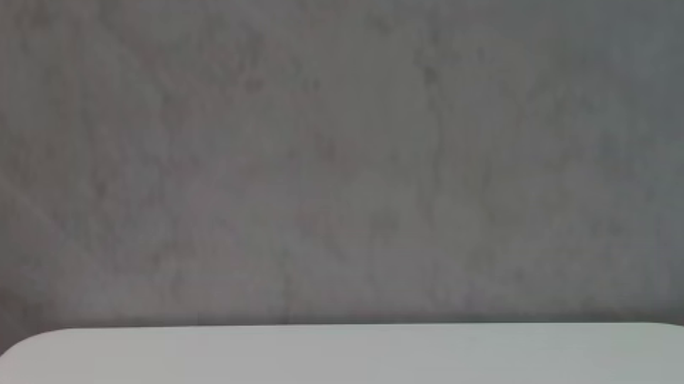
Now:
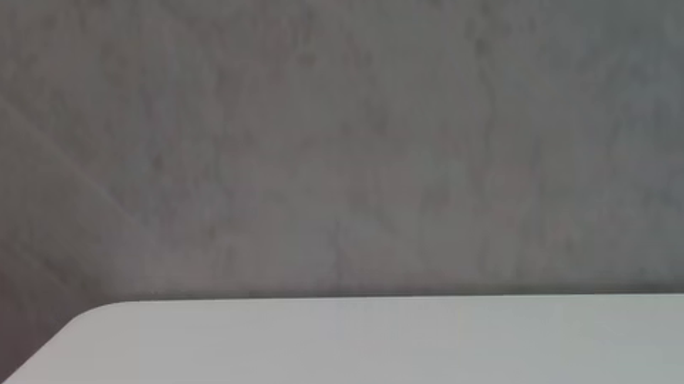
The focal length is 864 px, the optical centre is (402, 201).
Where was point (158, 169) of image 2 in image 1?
[102, 194]
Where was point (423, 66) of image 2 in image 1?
[371, 93]
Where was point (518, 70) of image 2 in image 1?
[466, 98]
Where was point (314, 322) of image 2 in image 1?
[260, 351]
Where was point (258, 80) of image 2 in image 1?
[204, 105]
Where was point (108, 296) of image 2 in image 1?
[51, 323]
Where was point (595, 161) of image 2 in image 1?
[543, 190]
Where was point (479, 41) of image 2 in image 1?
[428, 69]
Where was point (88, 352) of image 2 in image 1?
[25, 383]
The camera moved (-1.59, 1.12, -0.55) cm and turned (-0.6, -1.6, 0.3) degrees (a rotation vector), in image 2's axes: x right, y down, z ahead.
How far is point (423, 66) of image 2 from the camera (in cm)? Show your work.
Match in image 1: (371, 93)
Lens distortion: small
With the camera's turn undone = (371, 93) rotated by (0.6, 1.6, -0.3) degrees = (395, 84)
Disparity in x = 395 - 423 = -28 px
Pixels from centre = 395 - 402 = -7 px
Depth = (focal length × move right - pixels from centre × move ahead) / disparity = (864 × (-1.59) - (-7) × (-0.55)) / (-28) = (-1373.76 - 3.85) / (-28) = -1377.61 / (-28) = 49.2 cm
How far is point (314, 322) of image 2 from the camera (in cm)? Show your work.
Match in image 1: (260, 351)
Lens distortion: small
With the camera's turn undone = (260, 351) rotated by (0.6, 1.6, -0.3) degrees = (286, 342)
Disparity in x = 286 - 314 = -28 px
Pixels from centre = 286 - 402 = -116 px
Depth = (focal length × move right - pixels from centre × move ahead) / disparity = (864 × (-1.59) - (-116) × (-0.55)) / (-28) = (-1373.76 - 63.8) / (-28) = -1437.56 / (-28) = 51.3 cm
